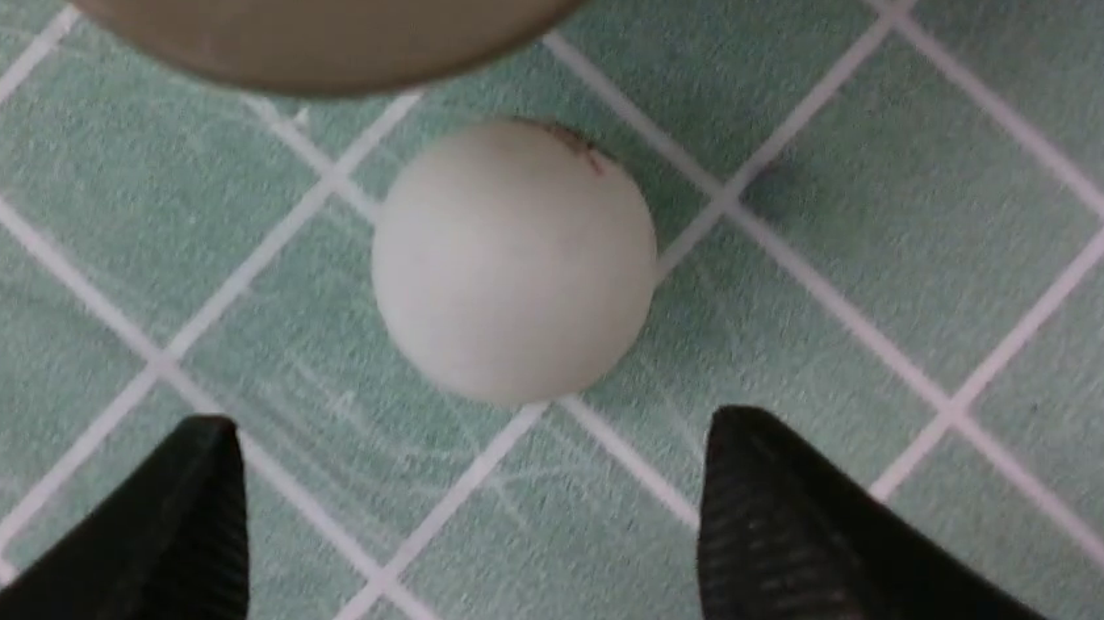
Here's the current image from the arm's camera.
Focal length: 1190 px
Operator: Before I pick it up, is the white ball wider than 20 millimetres?
Robot: Yes.
Operator: What is the depth value of the white ball, in millimeters? Tell me briefly.
Robot: 150 millimetres.
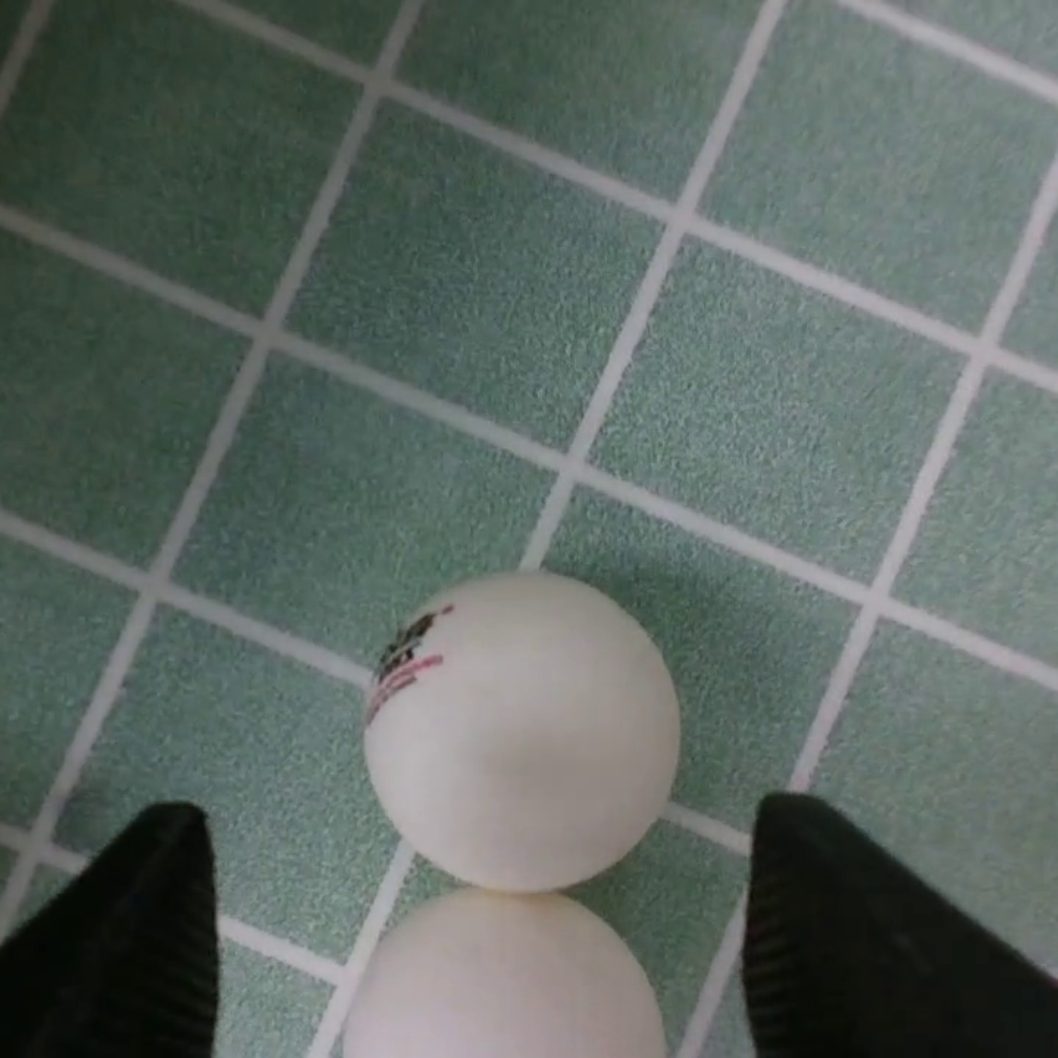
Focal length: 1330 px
Operator: What is the depth value of the white ball at (519, 703), in millimeters? Tell me briefly.
Robot: 156 millimetres.
